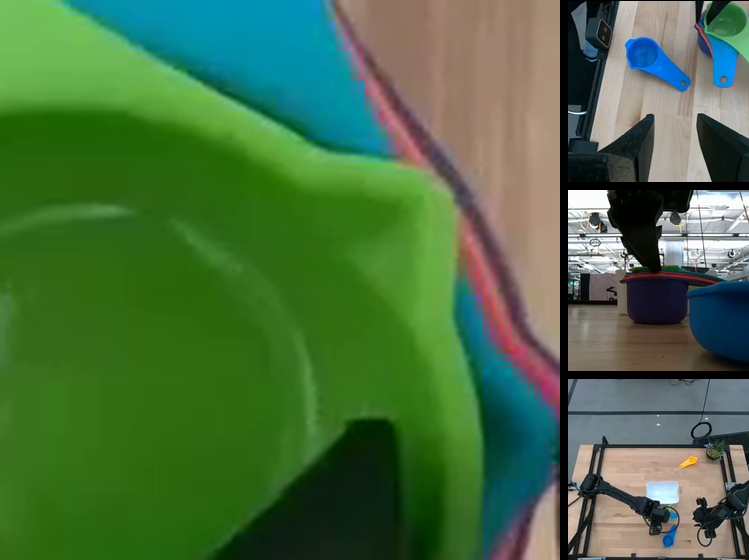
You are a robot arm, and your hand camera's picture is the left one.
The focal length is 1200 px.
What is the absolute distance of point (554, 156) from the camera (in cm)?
16.7

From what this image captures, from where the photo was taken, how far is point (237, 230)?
116 millimetres

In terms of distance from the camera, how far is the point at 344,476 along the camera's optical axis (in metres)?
0.09

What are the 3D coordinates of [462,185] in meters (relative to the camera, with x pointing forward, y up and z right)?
(0.166, 0.013, 0.026)

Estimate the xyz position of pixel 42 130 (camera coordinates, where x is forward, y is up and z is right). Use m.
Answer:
(0.108, 0.013, -0.021)

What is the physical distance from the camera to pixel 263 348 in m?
0.12

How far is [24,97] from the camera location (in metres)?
0.10

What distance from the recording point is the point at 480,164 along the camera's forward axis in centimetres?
16.6

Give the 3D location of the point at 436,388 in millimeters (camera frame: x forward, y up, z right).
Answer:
(103, -9, 14)

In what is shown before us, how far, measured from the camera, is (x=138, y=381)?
12.1cm

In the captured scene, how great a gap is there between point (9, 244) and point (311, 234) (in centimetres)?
3.1

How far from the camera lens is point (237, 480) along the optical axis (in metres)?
0.12

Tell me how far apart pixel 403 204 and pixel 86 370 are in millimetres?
39

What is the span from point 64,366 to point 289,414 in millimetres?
23

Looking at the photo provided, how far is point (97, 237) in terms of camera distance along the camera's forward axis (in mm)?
120
